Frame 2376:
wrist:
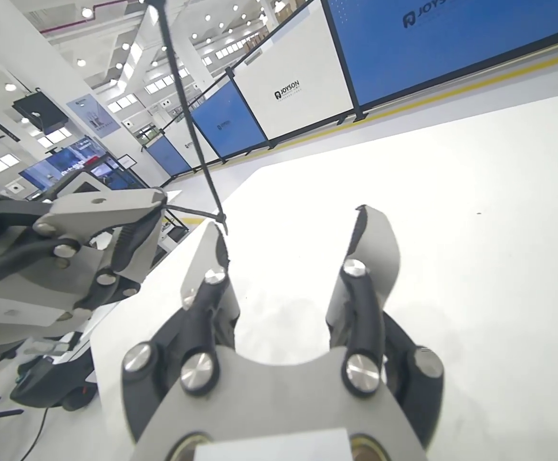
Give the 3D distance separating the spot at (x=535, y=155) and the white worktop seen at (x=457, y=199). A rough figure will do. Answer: about 89 millimetres
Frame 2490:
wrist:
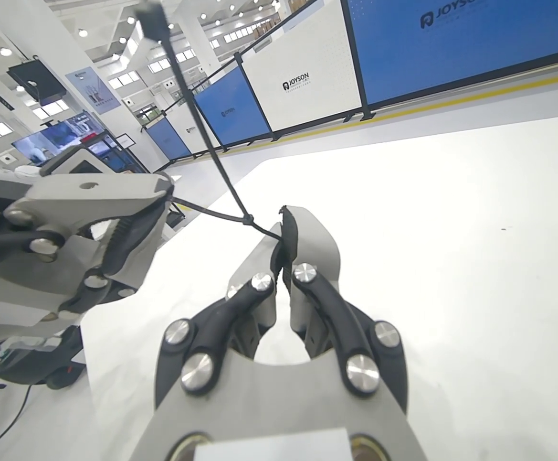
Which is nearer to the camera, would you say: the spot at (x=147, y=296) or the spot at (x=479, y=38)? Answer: the spot at (x=147, y=296)
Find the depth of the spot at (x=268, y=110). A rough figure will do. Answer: about 2745 millimetres
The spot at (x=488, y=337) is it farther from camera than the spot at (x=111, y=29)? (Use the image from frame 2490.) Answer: nope
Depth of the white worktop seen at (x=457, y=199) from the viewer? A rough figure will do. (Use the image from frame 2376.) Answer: about 228 millimetres
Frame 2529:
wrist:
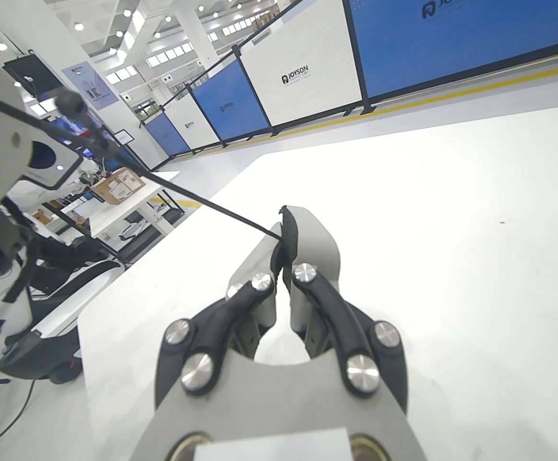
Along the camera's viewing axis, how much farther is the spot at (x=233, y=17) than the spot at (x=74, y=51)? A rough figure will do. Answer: about 956 millimetres
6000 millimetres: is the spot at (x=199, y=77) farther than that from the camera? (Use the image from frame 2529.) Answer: nope
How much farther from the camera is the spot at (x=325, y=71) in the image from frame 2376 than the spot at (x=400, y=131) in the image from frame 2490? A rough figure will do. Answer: 379 millimetres
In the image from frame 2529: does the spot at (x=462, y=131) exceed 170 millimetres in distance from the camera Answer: yep
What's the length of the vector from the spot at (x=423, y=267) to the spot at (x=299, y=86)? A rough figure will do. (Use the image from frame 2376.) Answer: about 2614 millimetres
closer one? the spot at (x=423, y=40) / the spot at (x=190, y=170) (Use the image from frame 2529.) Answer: the spot at (x=423, y=40)
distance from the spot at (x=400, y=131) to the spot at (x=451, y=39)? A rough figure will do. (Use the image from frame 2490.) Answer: about 688 millimetres
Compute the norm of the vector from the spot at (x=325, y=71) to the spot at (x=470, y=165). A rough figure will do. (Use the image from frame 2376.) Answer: about 2333 millimetres
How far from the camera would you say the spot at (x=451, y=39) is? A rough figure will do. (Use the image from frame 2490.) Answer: about 1475 millimetres
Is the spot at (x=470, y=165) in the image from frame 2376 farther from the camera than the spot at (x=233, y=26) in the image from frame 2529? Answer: nope
